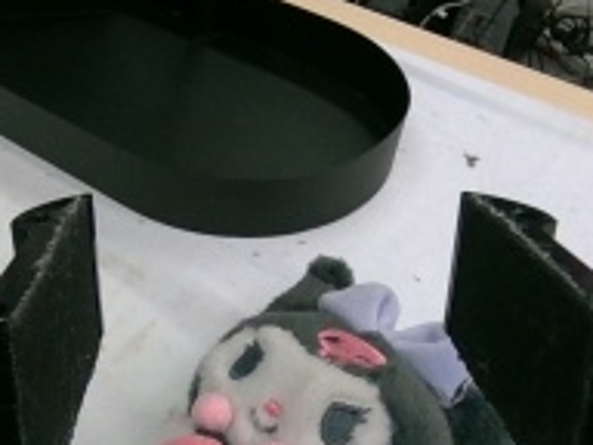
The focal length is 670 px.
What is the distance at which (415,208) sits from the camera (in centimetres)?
30.1

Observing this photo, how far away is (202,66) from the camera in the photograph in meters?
0.373

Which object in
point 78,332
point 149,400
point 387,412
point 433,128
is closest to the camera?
point 78,332

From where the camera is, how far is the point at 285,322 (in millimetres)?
179

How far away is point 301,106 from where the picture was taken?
0.350 m

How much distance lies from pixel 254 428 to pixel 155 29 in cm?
30.0

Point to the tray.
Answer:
(310, 174)

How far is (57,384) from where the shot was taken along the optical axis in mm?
87

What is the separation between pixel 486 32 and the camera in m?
1.668

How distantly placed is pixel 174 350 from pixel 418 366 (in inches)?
3.42

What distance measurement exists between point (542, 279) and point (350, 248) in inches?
7.26

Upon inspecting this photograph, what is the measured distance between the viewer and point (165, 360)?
0.726 feet

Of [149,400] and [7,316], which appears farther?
[149,400]

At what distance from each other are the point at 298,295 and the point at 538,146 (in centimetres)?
19.2

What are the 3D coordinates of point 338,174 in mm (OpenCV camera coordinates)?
(16, -18, 270)

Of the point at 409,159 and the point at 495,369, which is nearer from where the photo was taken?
the point at 495,369

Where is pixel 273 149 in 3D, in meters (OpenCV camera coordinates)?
(-0.012, -0.034, 0.320)

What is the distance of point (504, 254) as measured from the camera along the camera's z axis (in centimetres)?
10.2
